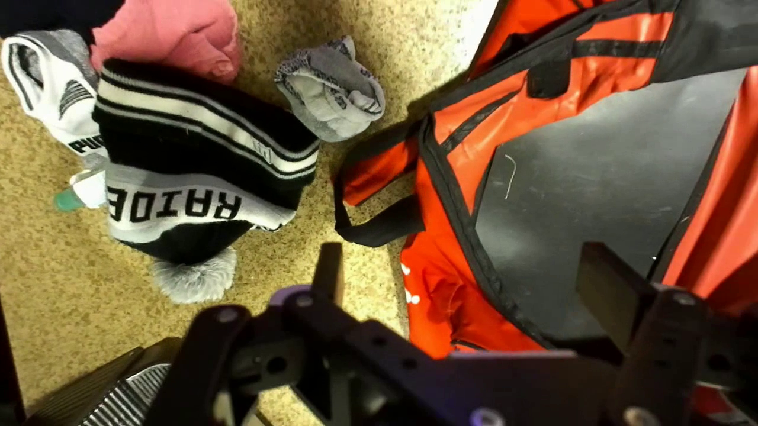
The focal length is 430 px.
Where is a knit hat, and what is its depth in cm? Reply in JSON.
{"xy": [211, 169], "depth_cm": 42.7}
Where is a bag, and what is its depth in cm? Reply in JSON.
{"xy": [588, 145], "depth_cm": 43.6}
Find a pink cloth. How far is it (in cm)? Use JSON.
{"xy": [174, 33], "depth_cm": 38.9}
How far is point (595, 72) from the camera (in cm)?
36.3
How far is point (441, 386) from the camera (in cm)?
7.6
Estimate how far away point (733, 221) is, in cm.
42.8
